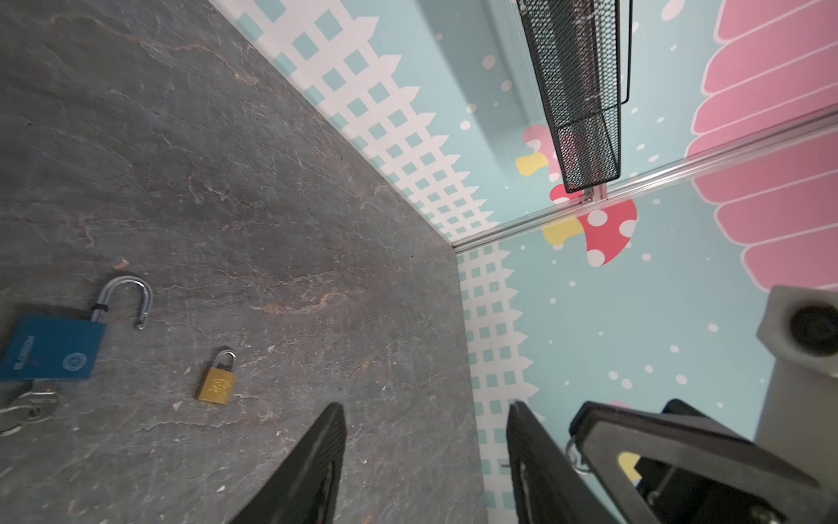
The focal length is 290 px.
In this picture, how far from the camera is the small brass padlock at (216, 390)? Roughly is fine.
252 mm
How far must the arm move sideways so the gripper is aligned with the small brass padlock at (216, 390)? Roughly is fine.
left 177 mm
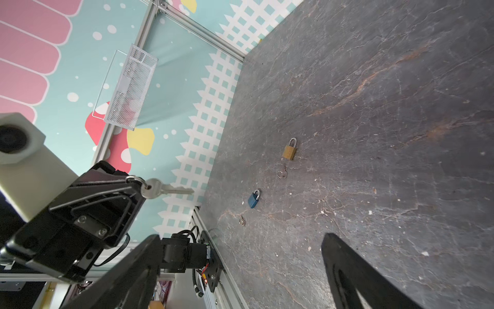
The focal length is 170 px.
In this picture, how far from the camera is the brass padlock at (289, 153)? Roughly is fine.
345 mm
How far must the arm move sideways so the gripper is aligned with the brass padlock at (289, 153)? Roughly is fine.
right 96 mm
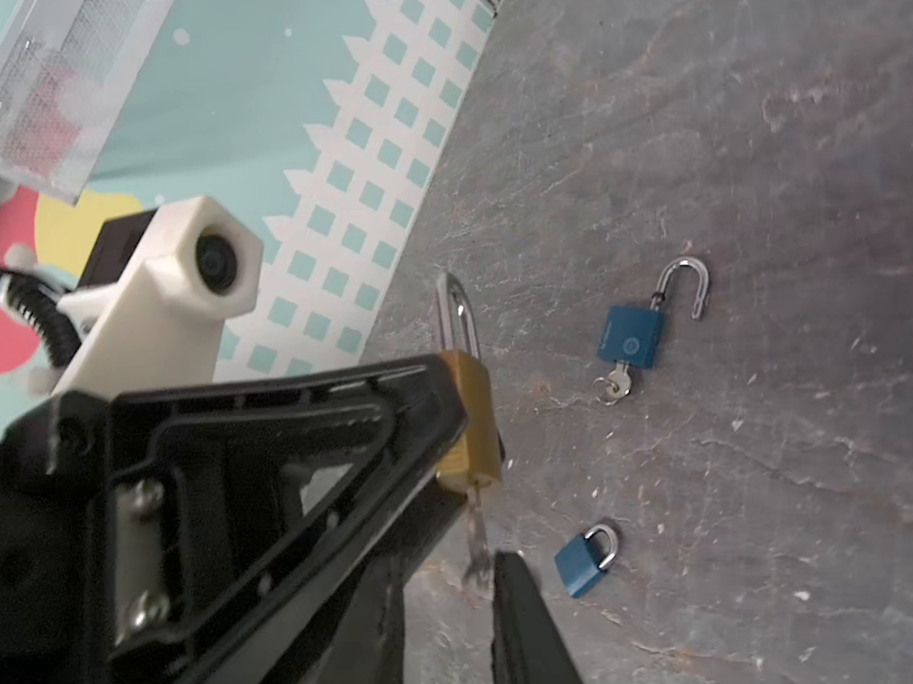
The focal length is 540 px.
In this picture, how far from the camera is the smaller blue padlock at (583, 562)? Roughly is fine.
316 mm
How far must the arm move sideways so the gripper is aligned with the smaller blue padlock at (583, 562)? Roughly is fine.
right 81 mm
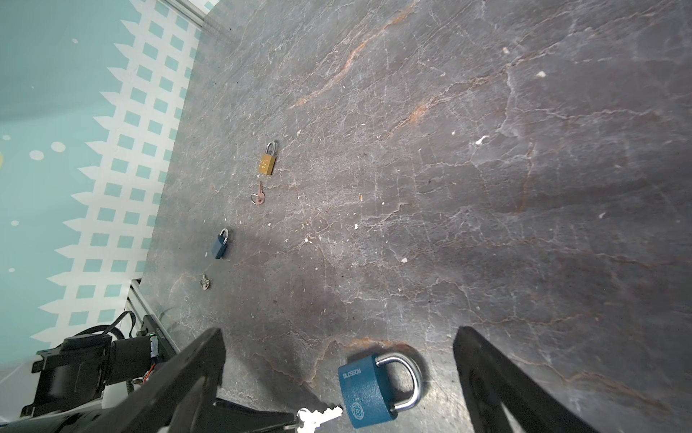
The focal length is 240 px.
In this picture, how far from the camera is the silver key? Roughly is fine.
207 mm
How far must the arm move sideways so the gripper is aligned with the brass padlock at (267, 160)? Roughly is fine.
left 91 mm
